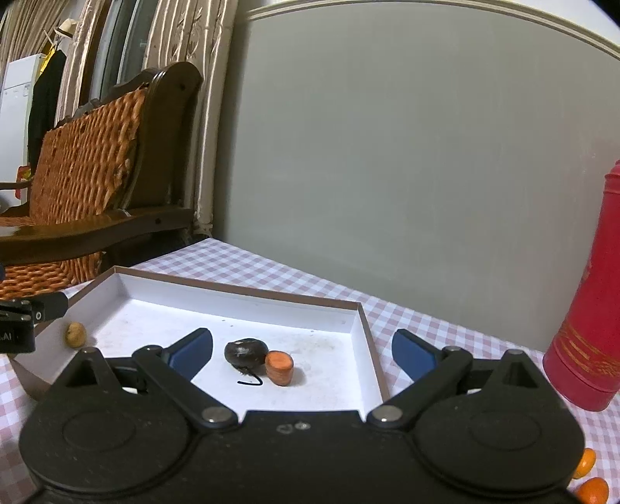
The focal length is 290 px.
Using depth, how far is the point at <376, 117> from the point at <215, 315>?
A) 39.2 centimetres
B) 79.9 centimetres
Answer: A) 39.2 centimetres
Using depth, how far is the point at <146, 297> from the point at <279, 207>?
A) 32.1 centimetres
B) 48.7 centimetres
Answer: A) 32.1 centimetres
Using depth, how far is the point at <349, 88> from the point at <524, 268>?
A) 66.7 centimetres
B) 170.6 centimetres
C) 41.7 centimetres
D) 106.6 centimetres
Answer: C) 41.7 centimetres
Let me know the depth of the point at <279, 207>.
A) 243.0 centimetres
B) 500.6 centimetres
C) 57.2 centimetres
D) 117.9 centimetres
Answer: C) 57.2 centimetres
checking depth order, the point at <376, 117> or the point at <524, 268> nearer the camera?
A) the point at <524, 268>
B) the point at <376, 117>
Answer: A) the point at <524, 268>
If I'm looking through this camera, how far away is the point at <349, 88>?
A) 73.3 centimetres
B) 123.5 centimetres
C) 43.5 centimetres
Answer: C) 43.5 centimetres
